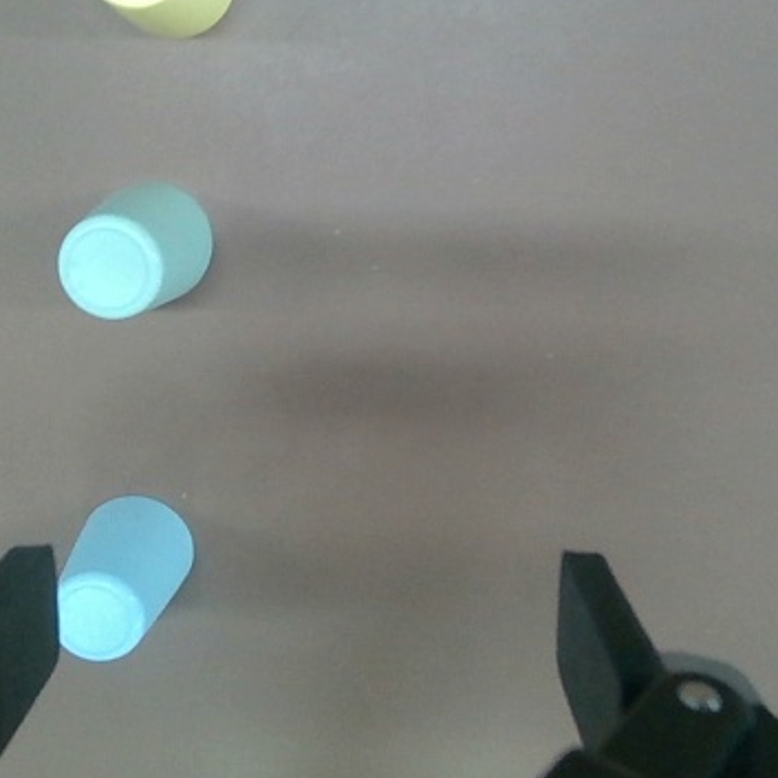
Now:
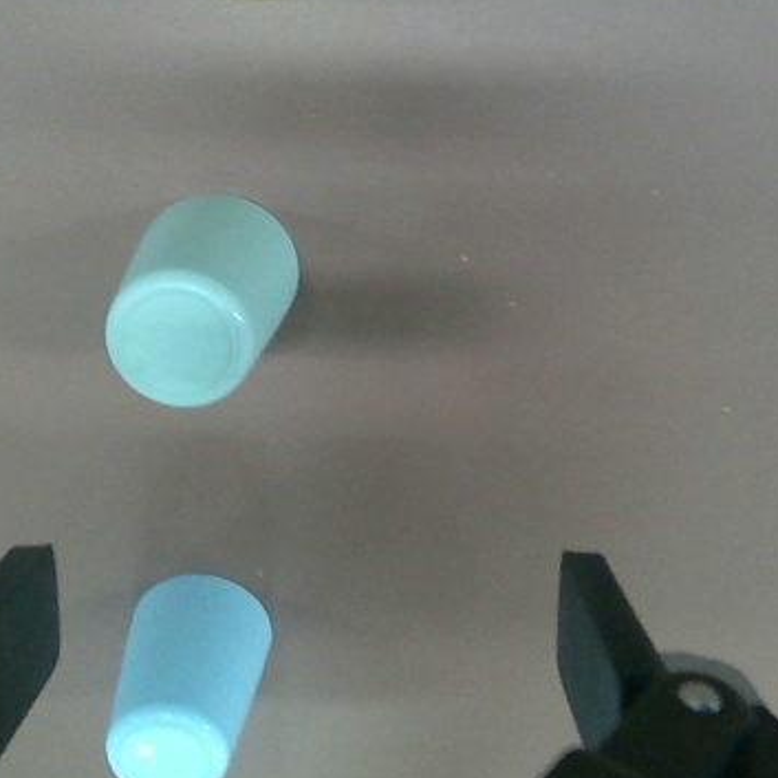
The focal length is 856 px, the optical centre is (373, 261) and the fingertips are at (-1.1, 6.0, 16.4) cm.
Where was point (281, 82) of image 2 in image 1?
[198, 98]
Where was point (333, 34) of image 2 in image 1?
[236, 64]
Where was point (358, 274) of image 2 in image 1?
[259, 243]
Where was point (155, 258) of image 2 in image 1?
[96, 212]
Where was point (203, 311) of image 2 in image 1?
[127, 244]
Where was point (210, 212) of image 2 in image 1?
[142, 189]
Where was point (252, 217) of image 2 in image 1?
[174, 195]
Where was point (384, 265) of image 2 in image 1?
[278, 237]
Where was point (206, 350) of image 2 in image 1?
[129, 273]
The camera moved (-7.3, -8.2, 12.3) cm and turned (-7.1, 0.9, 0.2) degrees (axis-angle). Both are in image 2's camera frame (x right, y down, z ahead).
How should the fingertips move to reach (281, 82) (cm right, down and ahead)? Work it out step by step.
Same point in image 1: (198, 98)
Lens distortion: small
Corrected for the turn = (198, 98) rotated by (7.1, -0.9, -0.2) degrees = (177, -15)
Disparity in x = 177 - 281 = -104 px
Pixels from centre = 177 - 373 = -196 px
Depth = (focal length * move right - pixels from centre * move ahead) / disparity = (856 * (-7.3) - (-196) * 12.3) / (-104) = (-6248.8 - (-2410.8)) / (-104) = -3838 / (-104) = 36.9 cm
Right of the camera = (x - centre x) * depth / focal length = (281 - 373) * 36.9 / 856 = -4.0 cm
Down from the camera = (y - centre y) * depth / focal length = (82 - 261) * 36.9 / 856 = -7.7 cm
Offset = (right, down, depth) - fingertips = (-4.0, -7.7, 36.9) - (-1.1, 6.0, 16.4) = (-2.9, -13.7, 20.5) cm
Would closing now pinch that exact spot? no
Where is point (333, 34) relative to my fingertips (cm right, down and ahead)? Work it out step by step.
Same point in image 1: (236, 64)
Lens distortion: small
Corrected for the turn = (236, 64) rotated by (7.1, -0.9, -0.2) degrees = (216, -52)
Disparity in x = 216 - 333 = -117 px
Pixels from centre = 216 - 373 = -157 px
Depth = (focal length * move right - pixels from centre * move ahead) / disparity = (856 * (-7.3) - (-157) * 12.3) / (-117) = (-6248.8 - (-1931.1)) / (-117) = -4317.7 / (-117) = 36.9 cm
Right of the camera = (x - centre x) * depth / focal length = (333 - 373) * 36.9 / 856 = -1.7 cm
Down from the camera = (y - centre y) * depth / focal length = (34 - 261) * 36.9 / 856 = -9.8 cm
Offset = (right, down, depth) - fingertips = (-1.7, -9.8, 36.9) - (-1.1, 6.0, 16.4) = (-0.6, -15.8, 20.5) cm
Would closing now pinch that exact spot? no
